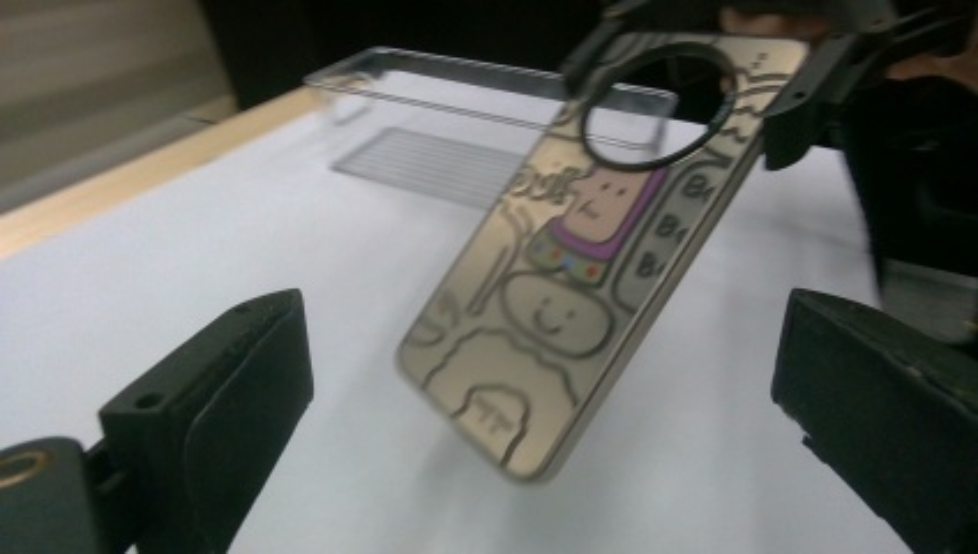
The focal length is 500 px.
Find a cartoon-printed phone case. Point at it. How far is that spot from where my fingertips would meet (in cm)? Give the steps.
Where the fingertips would meet: at (532, 310), depth ≈ 11.4 cm
Cartoon-printed phone case: at (527, 328), depth ≈ 16.5 cm
Forward = object depth - fingertip depth = 16.5 - 11.4 = 5.1 cm
Right of the fingertips ≈ 0.3 cm
Down from the fingertips ≈ 0.9 cm
Total distance = √(forward² + right² + down²) = √(5.1² + 0.3² + 0.9²) = 5.2 cm
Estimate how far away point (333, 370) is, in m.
0.255
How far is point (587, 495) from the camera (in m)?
0.206
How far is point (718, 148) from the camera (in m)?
0.161
